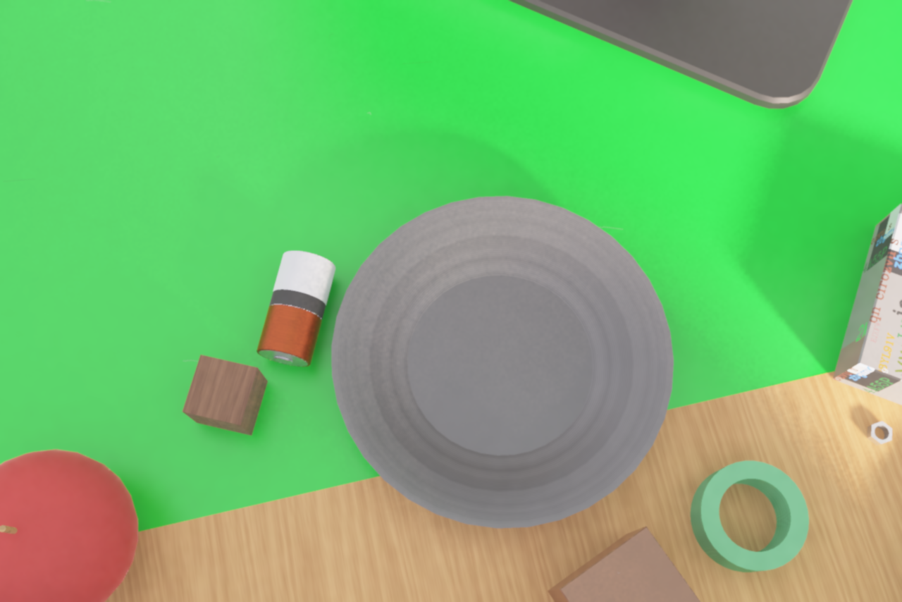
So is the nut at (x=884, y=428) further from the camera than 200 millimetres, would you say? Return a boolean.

True

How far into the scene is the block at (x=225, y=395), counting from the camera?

Around 426 millimetres

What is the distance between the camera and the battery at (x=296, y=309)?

Around 440 millimetres

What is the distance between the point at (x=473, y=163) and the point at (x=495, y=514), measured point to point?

Around 183 millimetres

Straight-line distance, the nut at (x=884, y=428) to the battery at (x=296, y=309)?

Around 284 millimetres

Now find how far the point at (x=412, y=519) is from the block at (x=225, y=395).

Around 102 millimetres

